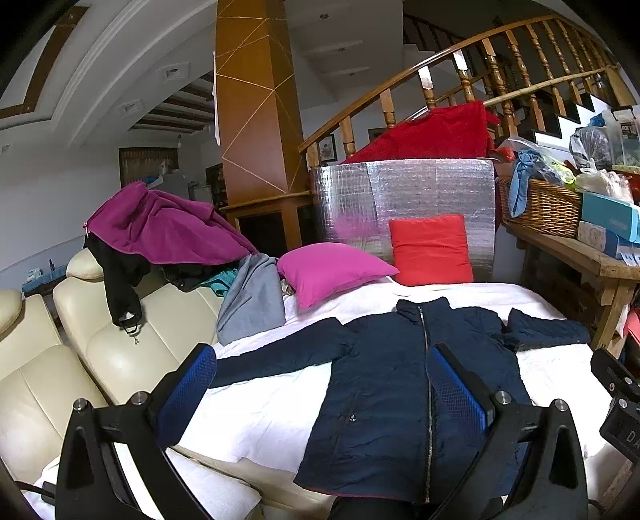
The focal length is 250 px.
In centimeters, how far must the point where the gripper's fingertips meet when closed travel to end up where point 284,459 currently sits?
40.0

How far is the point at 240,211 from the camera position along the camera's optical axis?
124.3 cm

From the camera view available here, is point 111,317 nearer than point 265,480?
No

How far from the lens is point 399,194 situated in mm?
1198

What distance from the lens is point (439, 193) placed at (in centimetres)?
112.3

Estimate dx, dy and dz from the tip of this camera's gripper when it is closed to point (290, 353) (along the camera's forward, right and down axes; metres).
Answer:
(0.517, -0.080, 0.183)

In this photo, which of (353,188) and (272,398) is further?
(353,188)

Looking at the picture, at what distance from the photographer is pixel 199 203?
88.8 centimetres

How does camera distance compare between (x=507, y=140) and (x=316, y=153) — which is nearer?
(x=507, y=140)

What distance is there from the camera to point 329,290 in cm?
84.3

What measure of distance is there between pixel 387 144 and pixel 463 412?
131.6cm

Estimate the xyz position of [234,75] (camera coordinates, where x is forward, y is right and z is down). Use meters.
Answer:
(0.979, -0.479, -1.118)

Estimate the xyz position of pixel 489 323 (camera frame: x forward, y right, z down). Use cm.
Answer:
(59.0, 50.0, 14.7)

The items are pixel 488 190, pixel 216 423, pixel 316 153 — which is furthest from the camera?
pixel 316 153

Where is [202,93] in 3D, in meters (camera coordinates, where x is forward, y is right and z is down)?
(2.743, -1.827, -2.817)

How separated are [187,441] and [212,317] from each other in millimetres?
493

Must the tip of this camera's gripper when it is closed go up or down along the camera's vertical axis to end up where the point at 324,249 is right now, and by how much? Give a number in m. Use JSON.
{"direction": "up", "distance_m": 0.135}

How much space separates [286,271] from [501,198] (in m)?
1.057

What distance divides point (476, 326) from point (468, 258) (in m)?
0.606

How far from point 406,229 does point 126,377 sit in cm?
131.6

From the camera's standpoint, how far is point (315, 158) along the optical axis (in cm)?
130.6

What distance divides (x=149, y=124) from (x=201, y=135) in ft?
5.305

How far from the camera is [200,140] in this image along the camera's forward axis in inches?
173.02

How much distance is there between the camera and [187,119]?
337.7cm

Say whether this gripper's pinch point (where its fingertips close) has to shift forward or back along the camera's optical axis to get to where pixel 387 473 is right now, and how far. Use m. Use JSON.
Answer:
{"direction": "forward", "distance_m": 0.157}

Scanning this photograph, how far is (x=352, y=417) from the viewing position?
427 millimetres

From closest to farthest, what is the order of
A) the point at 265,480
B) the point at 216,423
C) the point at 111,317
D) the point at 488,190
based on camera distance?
1. the point at 265,480
2. the point at 216,423
3. the point at 111,317
4. the point at 488,190
